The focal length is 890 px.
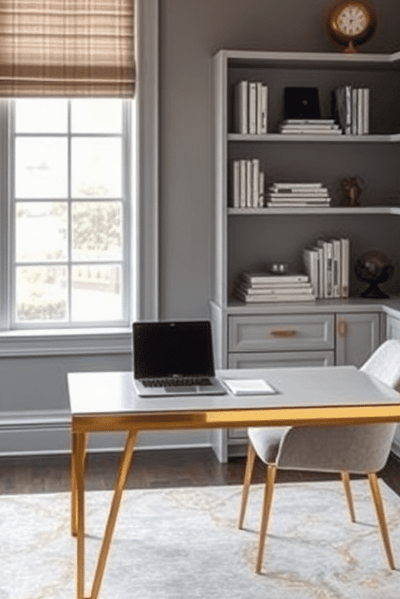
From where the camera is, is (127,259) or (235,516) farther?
(127,259)

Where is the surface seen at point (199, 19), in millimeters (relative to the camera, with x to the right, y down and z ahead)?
(0, -1514, 4691)

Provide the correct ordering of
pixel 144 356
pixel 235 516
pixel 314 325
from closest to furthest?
pixel 144 356, pixel 235 516, pixel 314 325

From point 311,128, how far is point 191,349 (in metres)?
1.83

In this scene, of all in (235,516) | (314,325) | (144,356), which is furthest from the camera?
(314,325)

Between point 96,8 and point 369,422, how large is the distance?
8.89 feet

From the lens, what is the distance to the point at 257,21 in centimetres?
475

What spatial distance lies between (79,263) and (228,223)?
0.83m

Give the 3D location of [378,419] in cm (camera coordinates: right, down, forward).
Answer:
(59, 39, 308)

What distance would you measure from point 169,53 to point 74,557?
2.59 m

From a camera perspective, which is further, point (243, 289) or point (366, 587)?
point (243, 289)

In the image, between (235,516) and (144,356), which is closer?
(144,356)

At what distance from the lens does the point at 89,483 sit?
4.34 metres

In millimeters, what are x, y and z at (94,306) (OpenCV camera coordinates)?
(-574, 37, 4865)

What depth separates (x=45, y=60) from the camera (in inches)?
179

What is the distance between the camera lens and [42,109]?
4.66 meters

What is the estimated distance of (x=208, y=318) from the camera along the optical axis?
15.9 feet

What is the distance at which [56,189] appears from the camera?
4.74 metres

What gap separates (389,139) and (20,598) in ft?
9.56

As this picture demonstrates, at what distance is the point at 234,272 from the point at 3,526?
6.14ft

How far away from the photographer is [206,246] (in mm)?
4862

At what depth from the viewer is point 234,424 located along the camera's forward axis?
297 centimetres

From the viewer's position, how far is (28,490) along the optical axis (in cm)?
424
